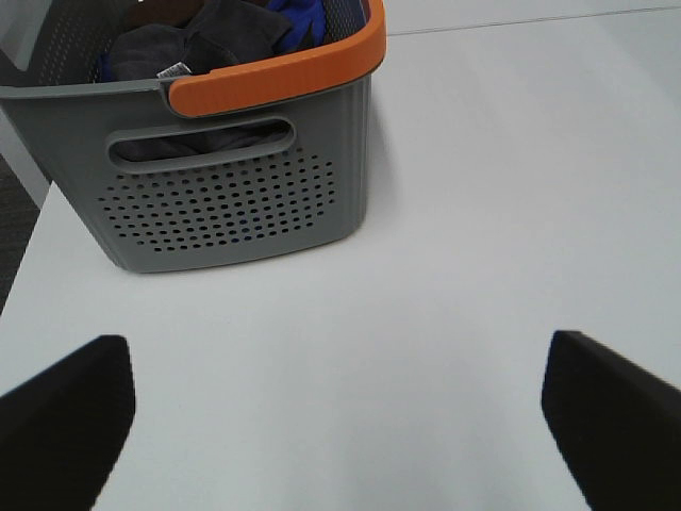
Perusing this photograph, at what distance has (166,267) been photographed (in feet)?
1.449

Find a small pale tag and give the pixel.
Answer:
(172, 71)

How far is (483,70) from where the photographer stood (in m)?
0.632

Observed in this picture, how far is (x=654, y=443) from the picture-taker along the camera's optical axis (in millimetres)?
85

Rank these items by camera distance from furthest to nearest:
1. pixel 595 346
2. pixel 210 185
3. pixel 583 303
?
pixel 583 303
pixel 210 185
pixel 595 346

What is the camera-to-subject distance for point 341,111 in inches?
13.89

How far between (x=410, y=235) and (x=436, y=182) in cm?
7.4

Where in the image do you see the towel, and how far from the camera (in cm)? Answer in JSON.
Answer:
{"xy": [203, 44], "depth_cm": 49.2}

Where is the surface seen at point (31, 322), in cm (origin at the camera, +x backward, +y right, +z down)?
(-42.5, -24.6, 7.2)

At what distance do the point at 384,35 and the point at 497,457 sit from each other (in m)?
0.280

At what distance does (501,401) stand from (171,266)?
0.910 ft

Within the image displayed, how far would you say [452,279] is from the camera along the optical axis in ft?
1.422

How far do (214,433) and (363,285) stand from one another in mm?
158

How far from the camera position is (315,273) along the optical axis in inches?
17.51

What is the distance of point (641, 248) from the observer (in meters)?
0.444

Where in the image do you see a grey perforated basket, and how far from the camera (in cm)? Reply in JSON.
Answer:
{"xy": [235, 203], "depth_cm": 39.6}

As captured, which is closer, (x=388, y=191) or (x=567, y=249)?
(x=567, y=249)

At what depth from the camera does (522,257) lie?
44.4 cm

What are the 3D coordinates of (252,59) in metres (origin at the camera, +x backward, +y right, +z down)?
(-0.532, -0.087, -0.175)

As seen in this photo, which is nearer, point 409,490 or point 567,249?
point 409,490
